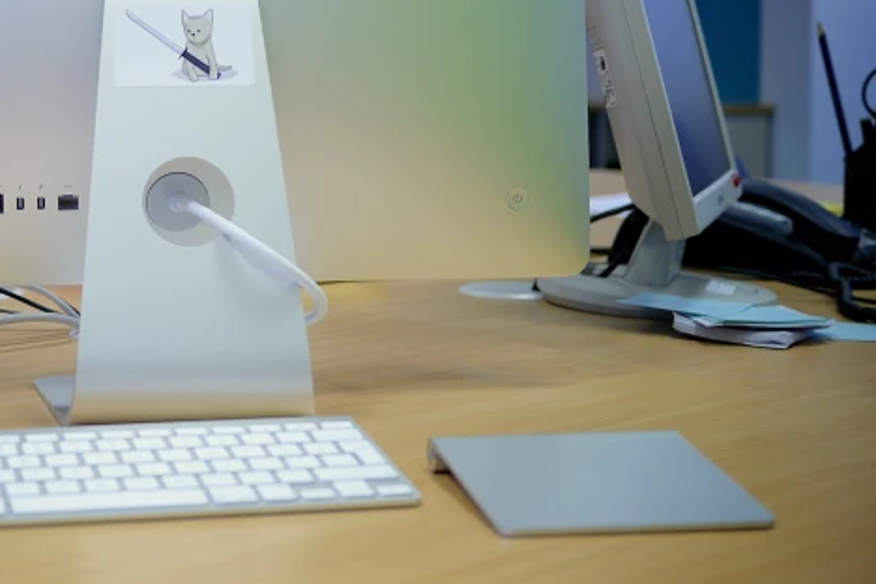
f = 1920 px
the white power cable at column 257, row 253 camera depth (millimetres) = 1080
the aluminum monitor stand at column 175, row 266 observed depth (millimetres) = 1082
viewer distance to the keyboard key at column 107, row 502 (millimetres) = 936
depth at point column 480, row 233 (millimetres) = 1181
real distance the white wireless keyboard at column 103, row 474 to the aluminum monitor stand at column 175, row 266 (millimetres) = 155
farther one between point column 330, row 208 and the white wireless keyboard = point column 330, row 208
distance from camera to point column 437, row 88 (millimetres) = 1175
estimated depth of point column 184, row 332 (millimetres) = 1070
